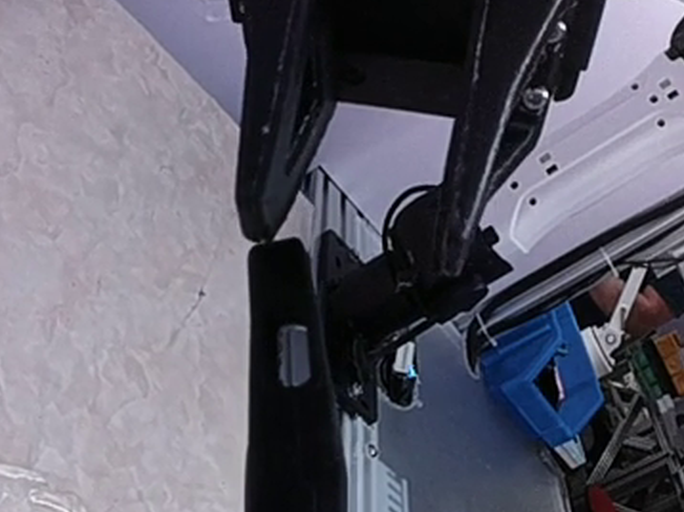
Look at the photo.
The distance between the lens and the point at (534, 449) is 87 cm.
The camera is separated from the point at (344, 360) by 51 cm.
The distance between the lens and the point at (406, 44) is 16 cm.
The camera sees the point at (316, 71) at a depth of 15 cm.
